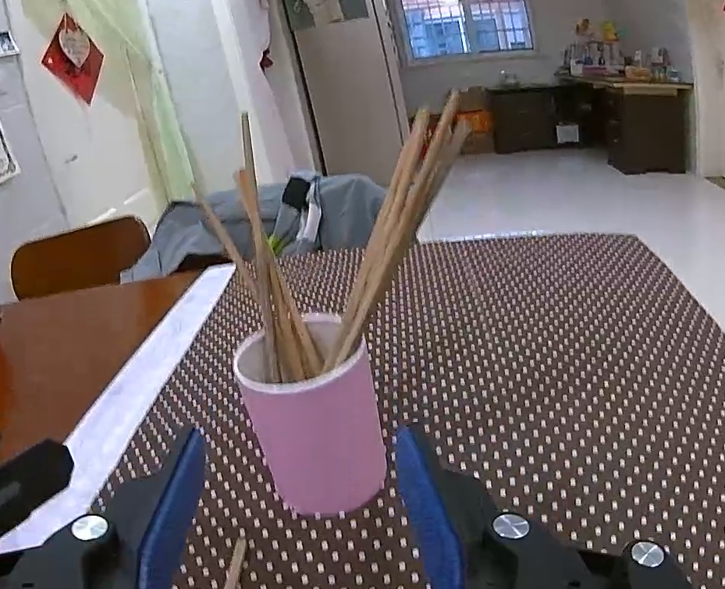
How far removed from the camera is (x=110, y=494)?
0.320 metres

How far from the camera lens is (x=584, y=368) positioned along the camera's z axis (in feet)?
1.254

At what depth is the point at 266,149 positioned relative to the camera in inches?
89.34

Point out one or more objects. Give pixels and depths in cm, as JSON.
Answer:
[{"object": "table", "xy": [49, 371], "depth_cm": 51.8}, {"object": "dotted tablecloth", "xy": [572, 395], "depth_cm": 35.6}]

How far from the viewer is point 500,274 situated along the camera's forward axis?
1.840ft

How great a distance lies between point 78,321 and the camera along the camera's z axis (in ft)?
2.118

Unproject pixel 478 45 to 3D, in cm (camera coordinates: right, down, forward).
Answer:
(120.6, -243.6, 421.9)

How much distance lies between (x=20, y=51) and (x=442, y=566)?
5.627 feet

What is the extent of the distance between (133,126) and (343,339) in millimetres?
2132

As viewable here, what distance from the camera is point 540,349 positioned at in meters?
0.417

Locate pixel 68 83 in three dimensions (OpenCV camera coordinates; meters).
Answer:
(-1.106, -0.845, 1.487)

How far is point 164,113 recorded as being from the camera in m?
2.042

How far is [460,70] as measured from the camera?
4337 millimetres

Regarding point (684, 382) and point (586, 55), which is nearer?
point (684, 382)

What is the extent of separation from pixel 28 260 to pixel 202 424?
0.866 m

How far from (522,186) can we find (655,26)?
2032mm

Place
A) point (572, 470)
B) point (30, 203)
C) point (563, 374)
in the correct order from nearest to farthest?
point (572, 470), point (563, 374), point (30, 203)

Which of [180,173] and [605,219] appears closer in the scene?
[180,173]
